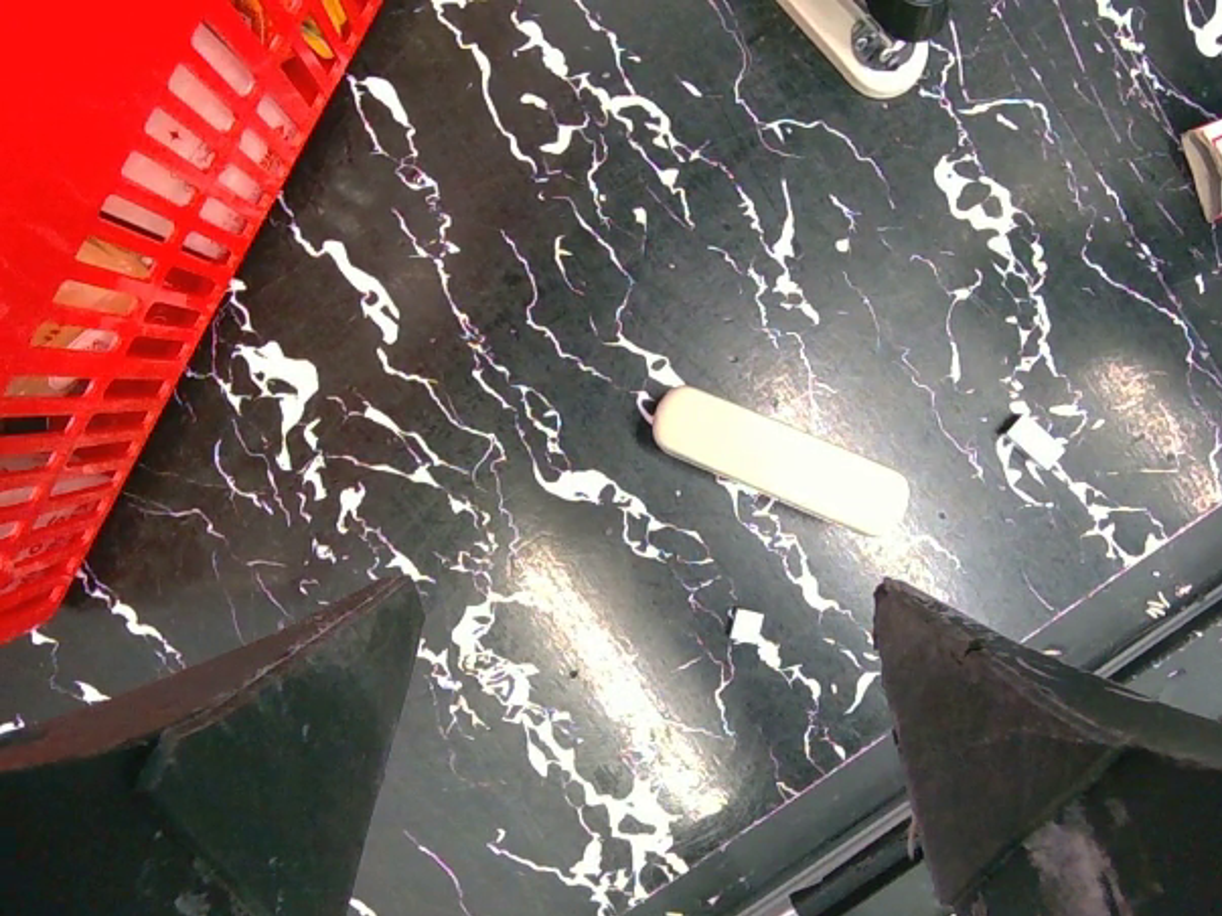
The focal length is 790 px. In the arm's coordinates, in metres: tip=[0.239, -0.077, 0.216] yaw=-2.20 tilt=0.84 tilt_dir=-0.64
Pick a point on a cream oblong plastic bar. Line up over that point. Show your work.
Cream oblong plastic bar: at (704, 430)
Where the gripper would land: (639, 525)
Gap right in the picture ≈ 0.025 m
Gap up in the picture ≈ 0.040 m
Picture right, in the arm's axes = (cos(yaw), sin(yaw)) = (cos(-2.20), sin(-2.20)) = (-0.589, -0.808)
Picture up, in the arm's axes = (-sin(yaw), cos(yaw)) = (0.808, -0.589)
Move = gap right × picture right + gap up × picture up = 0.025 × (-0.589, -0.808) + 0.040 × (0.808, -0.589) = (0.018, -0.044) m
Target = tip + move = (0.239, -0.077) + (0.018, -0.044) = (0.257, -0.121) m
Distance to move = √(0.018² + (-0.044)²) = 0.048 m
Already lined up (within 0.02 m)? 0.048 ≥ 0.02, so no
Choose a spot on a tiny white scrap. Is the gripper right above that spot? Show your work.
Tiny white scrap: at (1024, 434)
Where the gripper would land: (639, 525)
Gap right in the picture ≈ 0.173 m
Gap up in the picture ≈ 0.043 m
Picture right, in the arm's axes = (cos(yaw), sin(yaw)) = (cos(-2.20), sin(-2.20)) = (-0.589, -0.808)
Picture up, in the arm's axes = (-sin(yaw), cos(yaw)) = (0.808, -0.589)
Move = gap right × picture right + gap up × picture up = 0.173 × (-0.589, -0.808) + 0.043 × (0.808, -0.589) = (-0.067, -0.165) m
Target = tip + move = (0.239, -0.077) + (-0.067, -0.165) = (0.172, -0.242) m
Distance to move = √((-0.067)² + (-0.165)²) = 0.178 m
Lined up (within 0.02 m)? 0.178 ≥ 0.02, so no
